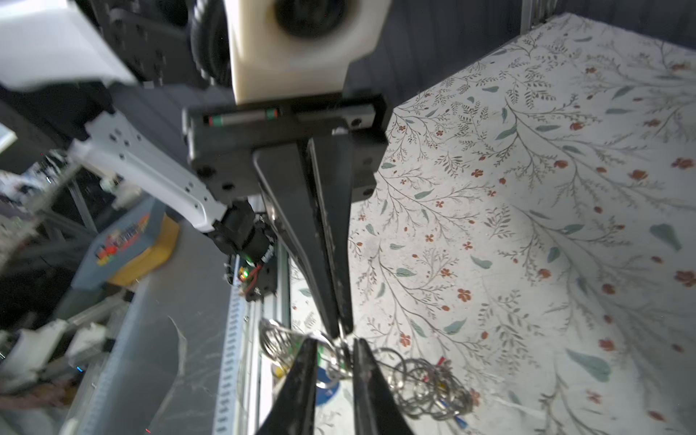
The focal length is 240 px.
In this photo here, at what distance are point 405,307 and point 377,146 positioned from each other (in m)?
0.276

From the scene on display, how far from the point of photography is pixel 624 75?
0.385 metres

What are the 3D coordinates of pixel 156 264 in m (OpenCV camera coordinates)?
(-0.518, 0.142, 0.708)

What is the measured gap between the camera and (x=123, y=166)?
328 mm

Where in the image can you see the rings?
(425, 384)

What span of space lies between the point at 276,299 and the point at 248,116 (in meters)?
0.407

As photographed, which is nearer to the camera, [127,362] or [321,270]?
[321,270]

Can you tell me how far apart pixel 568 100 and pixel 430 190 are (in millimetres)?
261

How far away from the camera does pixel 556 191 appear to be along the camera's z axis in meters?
0.339

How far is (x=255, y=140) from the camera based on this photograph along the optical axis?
105 mm

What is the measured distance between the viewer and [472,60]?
0.646 metres

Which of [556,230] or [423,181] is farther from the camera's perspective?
[423,181]

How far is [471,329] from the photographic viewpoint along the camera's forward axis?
29.9cm

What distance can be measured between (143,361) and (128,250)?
278mm

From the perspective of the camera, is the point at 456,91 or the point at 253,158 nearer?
the point at 253,158

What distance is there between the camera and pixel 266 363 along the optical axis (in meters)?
0.399

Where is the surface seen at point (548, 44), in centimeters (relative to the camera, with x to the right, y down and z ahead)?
(43.2, -31.7, 49.3)

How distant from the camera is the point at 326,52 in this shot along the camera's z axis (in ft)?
0.221
